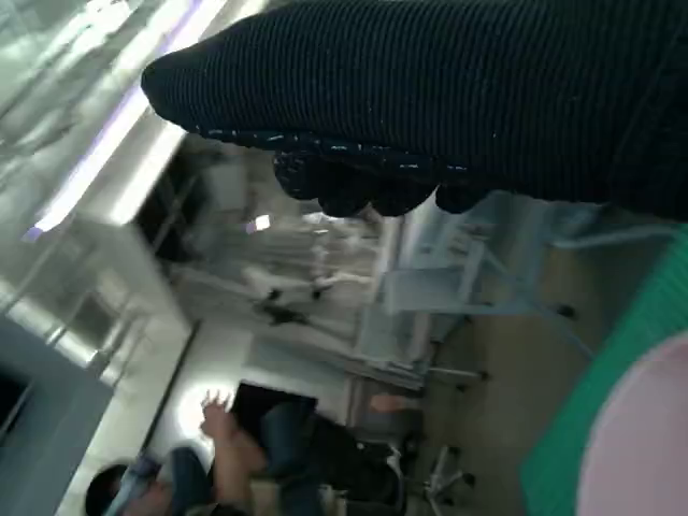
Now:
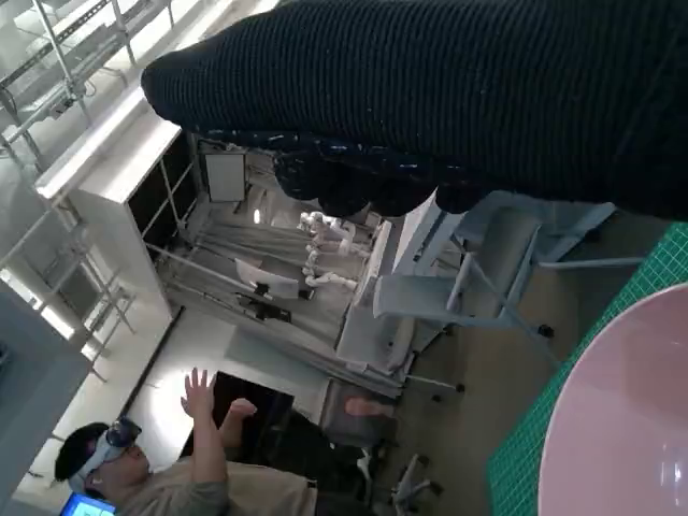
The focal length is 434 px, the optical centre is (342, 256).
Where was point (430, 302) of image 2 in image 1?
[445, 295]
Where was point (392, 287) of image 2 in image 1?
[405, 281]
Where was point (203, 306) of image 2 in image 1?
[220, 317]
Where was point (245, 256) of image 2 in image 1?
[255, 263]
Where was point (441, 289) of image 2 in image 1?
[453, 279]
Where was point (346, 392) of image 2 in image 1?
[370, 390]
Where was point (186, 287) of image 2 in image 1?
[201, 299]
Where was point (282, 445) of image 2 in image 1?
[310, 450]
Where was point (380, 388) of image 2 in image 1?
[402, 382]
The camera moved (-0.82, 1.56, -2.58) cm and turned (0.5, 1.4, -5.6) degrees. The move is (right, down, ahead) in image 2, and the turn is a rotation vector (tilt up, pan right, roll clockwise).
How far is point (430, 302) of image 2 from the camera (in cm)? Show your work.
Same point in image 1: (445, 295)
Lens distortion: small
With the camera's turn undone = (445, 295) rotated by (-0.5, -1.4, 5.6) degrees = (430, 308)
Shift in y = 308 − 302 = 6 px, too small to triangulate
Depth by eye ≈ 151.2 cm
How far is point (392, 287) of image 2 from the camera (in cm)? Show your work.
Same point in image 1: (405, 281)
Lens distortion: small
With the camera's turn undone = (405, 281) rotated by (-0.5, -1.4, 5.6) degrees = (391, 290)
Shift in y = 290 − 287 = 3 px, too small to triangulate
Depth by eye ≈ 162.6 cm
